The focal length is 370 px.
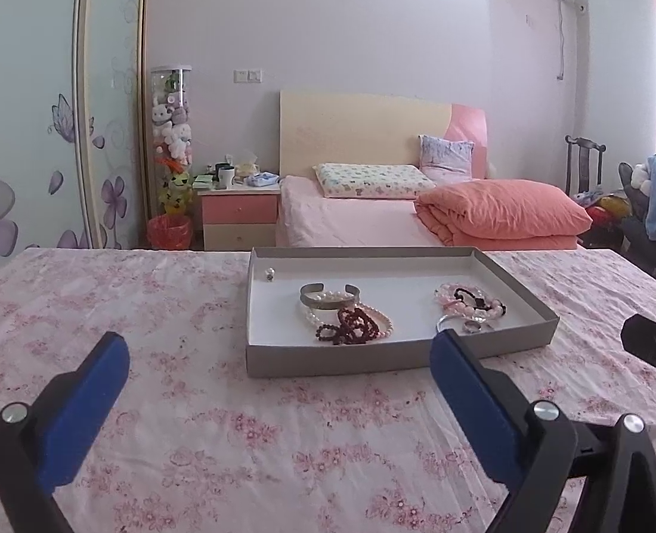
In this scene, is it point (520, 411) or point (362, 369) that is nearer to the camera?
point (520, 411)

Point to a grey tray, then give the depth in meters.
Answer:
[377, 361], 0.308 meters

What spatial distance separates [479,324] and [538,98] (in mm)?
2953

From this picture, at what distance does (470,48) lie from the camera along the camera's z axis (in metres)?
2.185

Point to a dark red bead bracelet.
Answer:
(344, 325)

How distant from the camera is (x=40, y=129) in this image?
922mm

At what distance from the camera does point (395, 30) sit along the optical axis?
2056mm

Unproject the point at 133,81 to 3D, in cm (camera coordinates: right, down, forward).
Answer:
(-114.1, -109.8, 175.6)

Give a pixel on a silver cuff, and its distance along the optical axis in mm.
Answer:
[328, 296], 420 mm

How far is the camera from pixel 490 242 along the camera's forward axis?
131.6 centimetres

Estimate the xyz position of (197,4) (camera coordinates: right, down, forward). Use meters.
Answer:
(-0.770, -1.632, 1.751)

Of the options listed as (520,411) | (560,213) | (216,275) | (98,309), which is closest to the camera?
(520,411)

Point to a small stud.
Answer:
[271, 272]

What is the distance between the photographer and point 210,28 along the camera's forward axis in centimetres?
184.3

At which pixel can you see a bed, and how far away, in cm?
(401,215), 173.5 cm

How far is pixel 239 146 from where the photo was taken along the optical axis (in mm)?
2197

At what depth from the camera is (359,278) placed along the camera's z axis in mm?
474

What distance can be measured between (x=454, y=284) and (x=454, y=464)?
0.275m

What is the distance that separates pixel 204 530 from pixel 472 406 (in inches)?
7.01

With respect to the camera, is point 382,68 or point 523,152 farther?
point 523,152

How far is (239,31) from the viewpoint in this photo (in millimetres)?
1891

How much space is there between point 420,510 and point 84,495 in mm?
213
